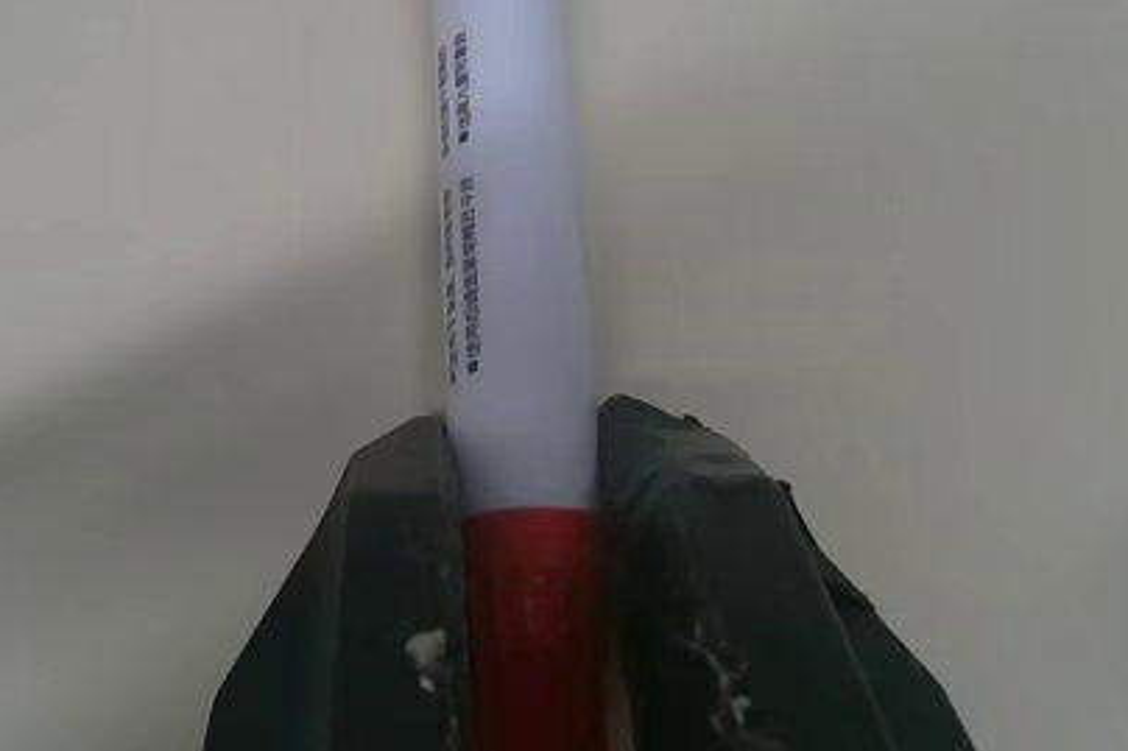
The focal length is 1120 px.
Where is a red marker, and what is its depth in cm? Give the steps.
Location: (506, 235)
Endpoints: (445, 324), (590, 316)
Apparent size = √((590 - 445)² + (324 - 316)²) = 145 px
Physical size ≈ 1.3 cm
Distance = focal length × physical size / apparent size = 1120 × 1.3 / 145 = 10.0 cm
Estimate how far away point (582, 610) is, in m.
0.089
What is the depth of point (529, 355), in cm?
9.8
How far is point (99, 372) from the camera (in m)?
0.112
